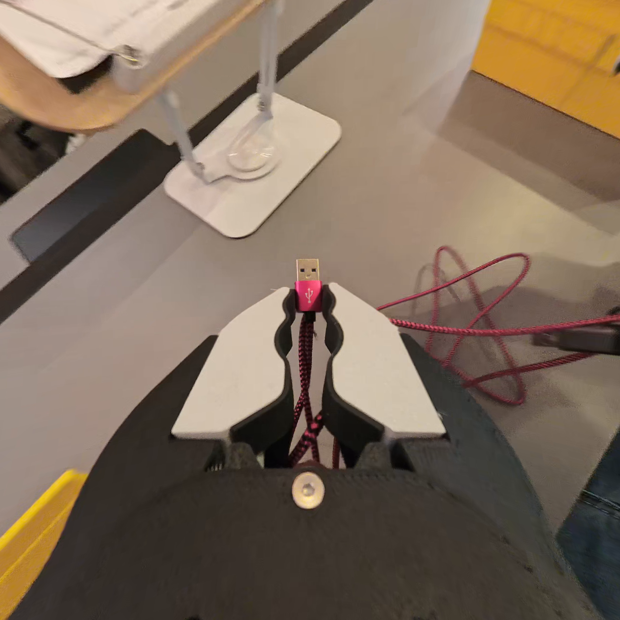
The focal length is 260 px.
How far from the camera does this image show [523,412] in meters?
0.238

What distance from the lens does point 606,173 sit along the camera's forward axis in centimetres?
29.9

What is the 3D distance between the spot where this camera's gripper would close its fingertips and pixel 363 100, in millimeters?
386

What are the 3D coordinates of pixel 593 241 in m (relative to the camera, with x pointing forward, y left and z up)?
(0.278, -0.303, 0.074)

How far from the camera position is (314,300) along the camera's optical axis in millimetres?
134

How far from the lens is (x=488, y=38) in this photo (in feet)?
1.083

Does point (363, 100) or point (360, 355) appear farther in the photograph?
point (363, 100)

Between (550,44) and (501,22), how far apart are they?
6.3 centimetres

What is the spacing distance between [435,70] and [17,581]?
702 mm

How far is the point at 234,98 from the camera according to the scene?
41.2cm

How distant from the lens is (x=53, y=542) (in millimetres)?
198

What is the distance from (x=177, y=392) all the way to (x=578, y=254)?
388 millimetres

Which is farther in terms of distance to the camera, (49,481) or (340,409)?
(49,481)

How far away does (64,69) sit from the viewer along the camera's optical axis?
0.158 metres

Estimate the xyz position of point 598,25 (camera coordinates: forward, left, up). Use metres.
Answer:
(0.259, -0.288, 0.284)

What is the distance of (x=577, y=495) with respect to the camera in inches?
8.47

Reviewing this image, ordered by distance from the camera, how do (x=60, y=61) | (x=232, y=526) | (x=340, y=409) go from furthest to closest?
(x=60, y=61) > (x=340, y=409) > (x=232, y=526)

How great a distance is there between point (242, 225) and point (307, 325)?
0.809 feet

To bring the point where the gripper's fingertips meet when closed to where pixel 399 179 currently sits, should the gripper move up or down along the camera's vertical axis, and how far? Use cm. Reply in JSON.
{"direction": "up", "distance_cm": 15.5}

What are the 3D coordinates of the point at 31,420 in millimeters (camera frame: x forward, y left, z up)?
(289, 309, -122)

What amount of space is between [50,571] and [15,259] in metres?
0.499

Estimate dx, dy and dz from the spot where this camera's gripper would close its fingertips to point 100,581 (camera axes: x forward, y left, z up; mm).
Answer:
(-104, 32, -51)

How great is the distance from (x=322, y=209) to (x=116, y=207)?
11.55 inches

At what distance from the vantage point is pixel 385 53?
1.323 ft

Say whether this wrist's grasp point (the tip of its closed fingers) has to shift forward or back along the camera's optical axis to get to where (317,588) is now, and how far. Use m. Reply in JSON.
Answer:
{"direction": "back", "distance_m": 0.104}

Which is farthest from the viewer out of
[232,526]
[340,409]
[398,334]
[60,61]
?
[60,61]

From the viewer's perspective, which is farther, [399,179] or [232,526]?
[399,179]
